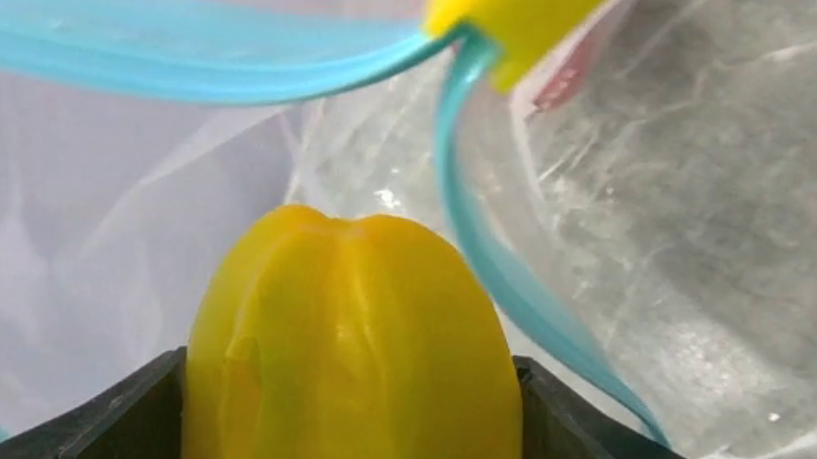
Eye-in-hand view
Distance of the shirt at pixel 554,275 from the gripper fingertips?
This photo doesn't show any shirt.
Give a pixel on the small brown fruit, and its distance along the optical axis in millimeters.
I don't see any small brown fruit in this image.
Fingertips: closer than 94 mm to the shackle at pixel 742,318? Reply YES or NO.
I can't spot any shackle.
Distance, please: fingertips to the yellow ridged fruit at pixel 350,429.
approx 46 mm
